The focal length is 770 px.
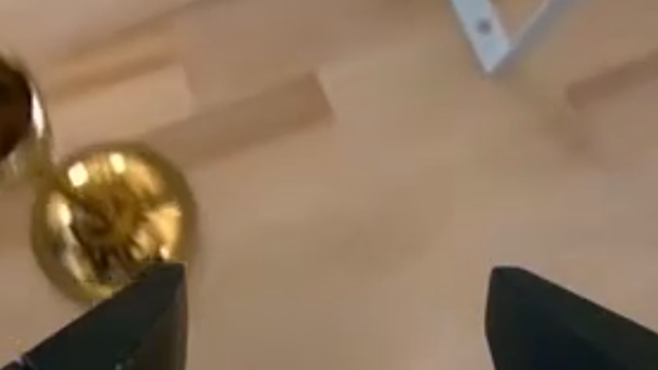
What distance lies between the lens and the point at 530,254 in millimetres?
321

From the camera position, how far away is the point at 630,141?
0.33 m

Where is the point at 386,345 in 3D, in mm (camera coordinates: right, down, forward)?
(22, 63, 310)

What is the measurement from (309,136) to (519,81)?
9.3 cm

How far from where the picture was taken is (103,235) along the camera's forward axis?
302mm

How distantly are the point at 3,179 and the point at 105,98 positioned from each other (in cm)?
5.4

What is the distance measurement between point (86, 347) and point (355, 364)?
0.24 meters

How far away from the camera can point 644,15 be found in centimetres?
34.7

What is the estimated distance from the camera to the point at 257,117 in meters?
0.32

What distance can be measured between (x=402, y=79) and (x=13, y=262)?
179 mm

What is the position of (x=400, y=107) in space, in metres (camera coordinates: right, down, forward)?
(0.030, -0.033, 0.330)

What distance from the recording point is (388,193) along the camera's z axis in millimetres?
322

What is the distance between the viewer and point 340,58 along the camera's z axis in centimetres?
33.2

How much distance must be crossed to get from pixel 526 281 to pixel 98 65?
262mm

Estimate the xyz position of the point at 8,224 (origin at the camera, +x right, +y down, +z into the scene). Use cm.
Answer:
(-13.2, 1.6, 30.7)

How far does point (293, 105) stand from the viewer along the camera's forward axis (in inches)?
12.85

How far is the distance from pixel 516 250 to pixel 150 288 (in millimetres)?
247

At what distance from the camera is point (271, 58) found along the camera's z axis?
1.081ft
